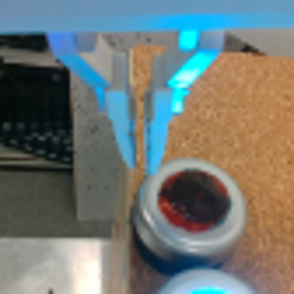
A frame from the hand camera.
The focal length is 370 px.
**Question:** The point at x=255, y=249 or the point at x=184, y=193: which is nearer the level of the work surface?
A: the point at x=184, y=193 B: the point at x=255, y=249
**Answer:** B: the point at x=255, y=249

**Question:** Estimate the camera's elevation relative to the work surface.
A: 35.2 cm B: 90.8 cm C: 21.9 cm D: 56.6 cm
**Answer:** C: 21.9 cm

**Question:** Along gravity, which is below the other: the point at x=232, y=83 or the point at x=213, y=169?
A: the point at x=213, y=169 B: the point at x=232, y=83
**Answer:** B: the point at x=232, y=83

